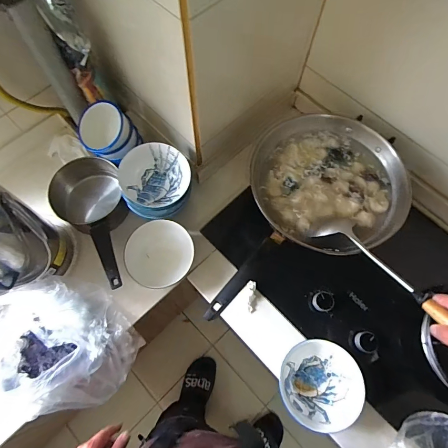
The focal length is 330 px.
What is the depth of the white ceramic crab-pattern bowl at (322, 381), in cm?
62.6
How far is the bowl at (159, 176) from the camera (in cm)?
70.6
